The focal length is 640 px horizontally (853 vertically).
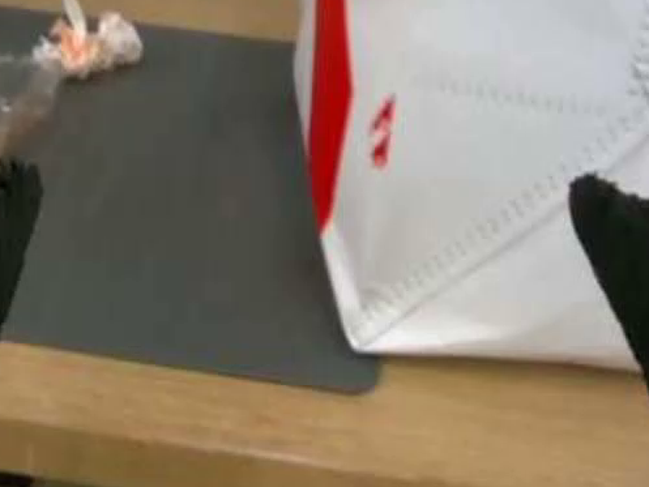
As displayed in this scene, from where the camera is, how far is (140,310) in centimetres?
30.9

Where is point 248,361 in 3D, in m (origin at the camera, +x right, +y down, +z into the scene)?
(-0.036, 0.041, 0.297)

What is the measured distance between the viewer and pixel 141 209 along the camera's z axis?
372 millimetres

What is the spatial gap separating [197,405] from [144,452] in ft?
0.090

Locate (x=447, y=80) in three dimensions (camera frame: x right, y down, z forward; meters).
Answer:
(0.046, -0.048, 0.249)

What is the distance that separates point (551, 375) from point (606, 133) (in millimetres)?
105

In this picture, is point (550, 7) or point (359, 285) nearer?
point (550, 7)

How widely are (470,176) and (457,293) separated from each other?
0.138 ft

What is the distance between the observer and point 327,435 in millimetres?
277

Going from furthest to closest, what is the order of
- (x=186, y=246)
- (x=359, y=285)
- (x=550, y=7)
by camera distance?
(x=186, y=246), (x=359, y=285), (x=550, y=7)

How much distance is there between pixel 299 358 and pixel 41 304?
0.419 ft

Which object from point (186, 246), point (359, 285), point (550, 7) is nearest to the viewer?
point (550, 7)

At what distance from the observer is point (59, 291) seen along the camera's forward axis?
0.308m

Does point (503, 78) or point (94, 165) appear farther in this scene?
point (94, 165)

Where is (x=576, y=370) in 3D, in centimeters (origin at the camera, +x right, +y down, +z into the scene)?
(12.2, 4.6, 33.1)

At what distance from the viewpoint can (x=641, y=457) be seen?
300mm

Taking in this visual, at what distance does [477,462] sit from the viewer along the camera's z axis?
281 mm

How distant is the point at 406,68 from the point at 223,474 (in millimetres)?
143

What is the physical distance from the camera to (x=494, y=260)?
0.277m

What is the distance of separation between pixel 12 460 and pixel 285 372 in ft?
0.396

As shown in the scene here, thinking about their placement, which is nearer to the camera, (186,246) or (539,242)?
(539,242)

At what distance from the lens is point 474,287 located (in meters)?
0.283

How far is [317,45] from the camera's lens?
30.8 cm
